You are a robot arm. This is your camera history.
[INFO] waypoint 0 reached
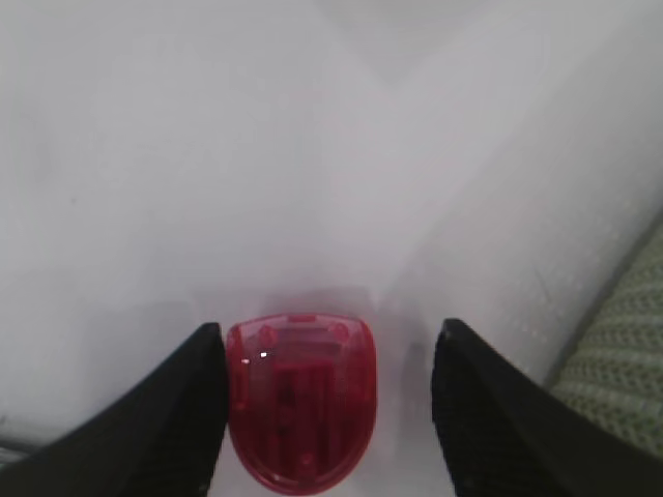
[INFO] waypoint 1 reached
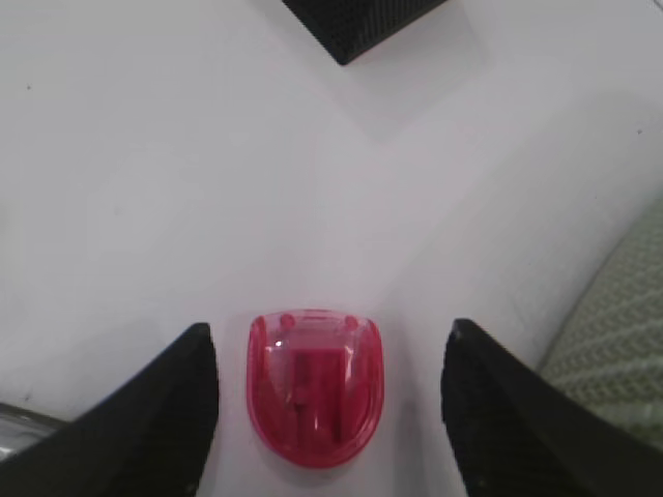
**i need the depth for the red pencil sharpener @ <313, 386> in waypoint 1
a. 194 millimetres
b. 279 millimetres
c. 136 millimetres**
c

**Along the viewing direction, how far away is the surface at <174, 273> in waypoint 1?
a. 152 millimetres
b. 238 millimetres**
a

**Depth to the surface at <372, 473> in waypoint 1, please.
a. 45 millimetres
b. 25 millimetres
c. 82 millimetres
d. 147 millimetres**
d

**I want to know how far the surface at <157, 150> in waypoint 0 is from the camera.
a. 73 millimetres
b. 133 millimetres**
b

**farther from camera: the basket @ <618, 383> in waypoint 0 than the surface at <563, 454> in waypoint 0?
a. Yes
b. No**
a

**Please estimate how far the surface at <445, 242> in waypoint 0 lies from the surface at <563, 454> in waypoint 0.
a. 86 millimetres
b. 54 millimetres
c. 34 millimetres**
a

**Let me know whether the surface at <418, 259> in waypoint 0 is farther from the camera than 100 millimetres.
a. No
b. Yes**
b

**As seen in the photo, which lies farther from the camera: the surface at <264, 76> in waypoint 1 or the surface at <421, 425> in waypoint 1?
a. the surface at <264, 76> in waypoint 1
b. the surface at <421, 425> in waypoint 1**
a

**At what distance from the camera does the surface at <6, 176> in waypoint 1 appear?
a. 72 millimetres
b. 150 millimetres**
b

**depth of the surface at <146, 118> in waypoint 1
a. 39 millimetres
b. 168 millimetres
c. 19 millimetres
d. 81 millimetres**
b

